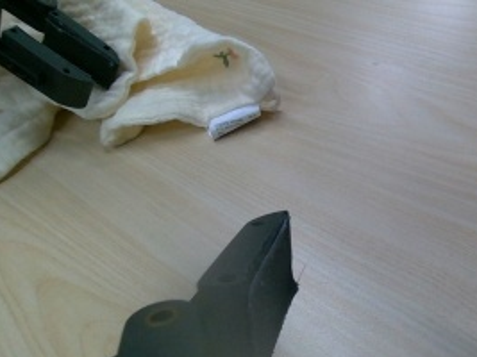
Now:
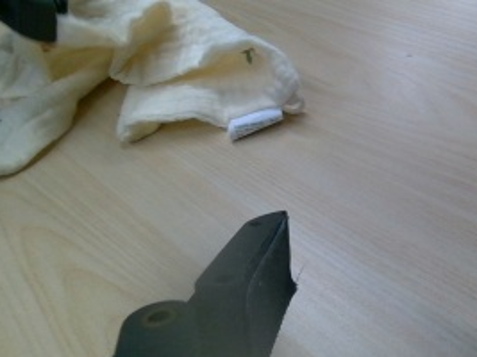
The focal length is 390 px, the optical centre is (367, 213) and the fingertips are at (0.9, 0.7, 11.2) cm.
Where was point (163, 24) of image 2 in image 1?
[143, 35]
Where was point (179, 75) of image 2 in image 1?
[158, 76]
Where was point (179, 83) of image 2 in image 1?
[159, 86]
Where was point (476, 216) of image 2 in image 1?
[454, 217]
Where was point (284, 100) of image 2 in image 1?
[262, 97]
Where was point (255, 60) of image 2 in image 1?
[232, 63]
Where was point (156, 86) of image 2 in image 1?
[136, 90]
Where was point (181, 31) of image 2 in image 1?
[159, 38]
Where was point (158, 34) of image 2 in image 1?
[138, 44]
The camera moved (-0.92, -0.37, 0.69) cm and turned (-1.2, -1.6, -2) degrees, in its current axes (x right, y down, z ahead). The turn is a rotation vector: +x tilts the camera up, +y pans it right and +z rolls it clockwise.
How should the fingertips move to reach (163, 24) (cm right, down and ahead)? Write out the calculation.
Match in image 1: (143, 35)
Lens distortion: small
With the camera's turn undone = (143, 35) rotated by (1.2, 1.6, 2) degrees = (162, 20)
Shift in y = 20 − 24 = -4 px, too small to triangulate
Estimated depth ≈ 23.0 cm
Right of the camera ≈ -12.2 cm
Down from the camera ≈ -11.3 cm
From the fingertips = (right, down, depth) − fingertips = (-12.2, -11.3, 23.0) − (0.9, 0.7, 11.2) = (-13.1, -12.0, 11.8) cm
If I closed now, would that point be between the fingertips? no
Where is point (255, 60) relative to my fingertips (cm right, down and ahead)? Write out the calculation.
Match in image 1: (232, 63)
Lens distortion: small
With the camera's turn undone = (232, 63) rotated by (1.2, 1.6, 2) degrees = (248, 51)
Shift in y = 51 − 60 = -9 px, too small to triangulate
Estimated depth ≈ 21.1 cm
Right of the camera = (x − centre x) × depth ÷ focal length = (255 − 367) × 21.1 ÷ 390 = -6.1 cm
Down from the camera = (y − centre y) × depth ÷ focal length = (60 − 213) × 21.1 ÷ 390 = -8.3 cm
From the fingertips = (right, down, depth) − fingertips = (-6.1, -8.3, 21.1) − (0.9, 0.7, 11.2) = (-7.0, -9.0, 9.9) cm
If I closed now, would that point be between the fingertips? no
